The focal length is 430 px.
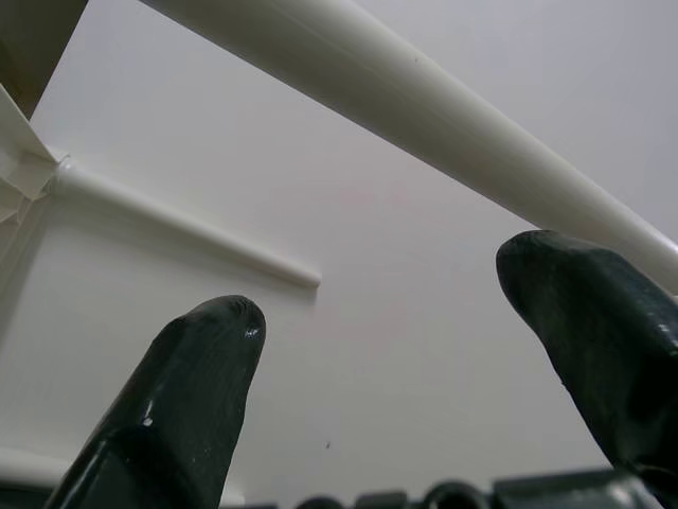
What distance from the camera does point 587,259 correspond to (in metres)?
0.073

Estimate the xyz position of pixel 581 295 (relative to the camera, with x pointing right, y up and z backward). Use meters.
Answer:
(0.040, -0.008, -0.071)

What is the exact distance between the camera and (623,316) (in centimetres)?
6.3

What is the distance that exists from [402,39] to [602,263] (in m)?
0.085

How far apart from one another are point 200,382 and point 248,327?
0.91 inches

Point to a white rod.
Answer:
(424, 106)

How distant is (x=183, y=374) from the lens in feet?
0.215

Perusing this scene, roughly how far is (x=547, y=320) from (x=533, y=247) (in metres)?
0.015

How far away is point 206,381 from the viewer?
0.070m

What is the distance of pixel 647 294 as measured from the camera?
0.063 meters

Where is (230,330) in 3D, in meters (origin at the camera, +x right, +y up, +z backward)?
(-0.021, -0.015, -0.082)

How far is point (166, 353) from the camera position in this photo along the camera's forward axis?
6.8 centimetres

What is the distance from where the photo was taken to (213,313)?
0.268 feet

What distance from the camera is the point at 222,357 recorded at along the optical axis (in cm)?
7.6
